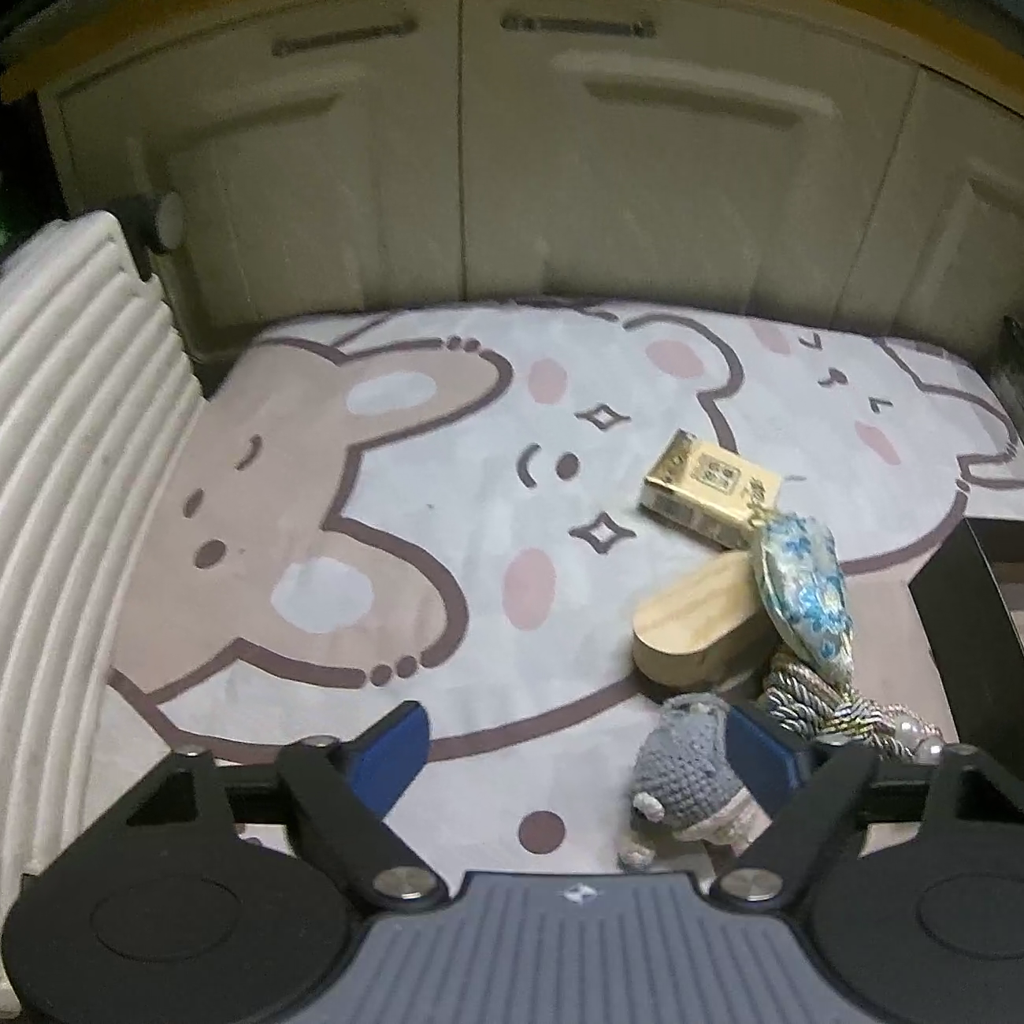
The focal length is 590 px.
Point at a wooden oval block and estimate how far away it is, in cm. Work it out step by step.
Position in the image: (699, 623)
Edges: (681, 577), (716, 685)
Span in the image = sqrt((716 - 681)**2 + (685 - 577)**2) = 114 px
True span ~ 5.8 cm
Depth = focal length * true span / span in the image = 590 * 5.8 / 114 = 30.0 cm
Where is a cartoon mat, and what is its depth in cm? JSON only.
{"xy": [423, 552], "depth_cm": 32.8}
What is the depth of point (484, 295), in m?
0.478
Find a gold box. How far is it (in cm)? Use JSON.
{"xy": [710, 489], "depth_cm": 33.4}
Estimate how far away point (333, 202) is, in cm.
38.0
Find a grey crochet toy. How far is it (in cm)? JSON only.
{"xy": [683, 765], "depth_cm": 22.4}
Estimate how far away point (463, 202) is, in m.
0.401
